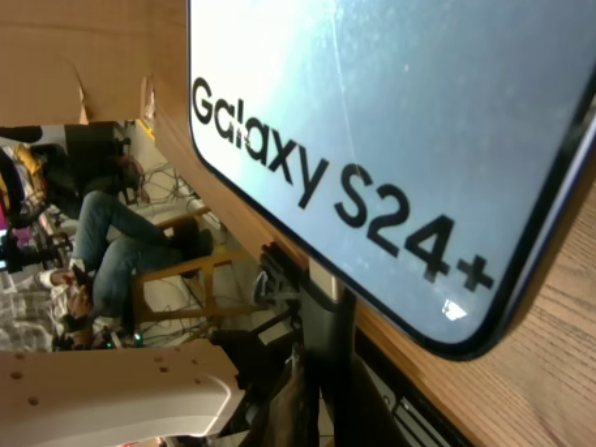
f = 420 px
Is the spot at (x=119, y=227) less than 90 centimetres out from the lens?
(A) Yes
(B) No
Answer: (B) No
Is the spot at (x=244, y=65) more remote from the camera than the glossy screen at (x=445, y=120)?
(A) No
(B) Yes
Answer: (B) Yes
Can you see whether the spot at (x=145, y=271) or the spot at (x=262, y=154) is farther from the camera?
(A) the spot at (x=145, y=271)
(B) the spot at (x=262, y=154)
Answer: (A) the spot at (x=145, y=271)
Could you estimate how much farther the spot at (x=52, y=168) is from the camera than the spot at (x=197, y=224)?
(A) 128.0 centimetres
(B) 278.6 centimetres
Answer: (A) 128.0 centimetres
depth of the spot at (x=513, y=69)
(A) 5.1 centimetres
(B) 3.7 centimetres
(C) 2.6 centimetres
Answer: (B) 3.7 centimetres
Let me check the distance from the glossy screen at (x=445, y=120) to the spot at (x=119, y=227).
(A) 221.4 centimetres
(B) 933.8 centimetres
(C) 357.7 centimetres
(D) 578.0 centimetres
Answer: (A) 221.4 centimetres
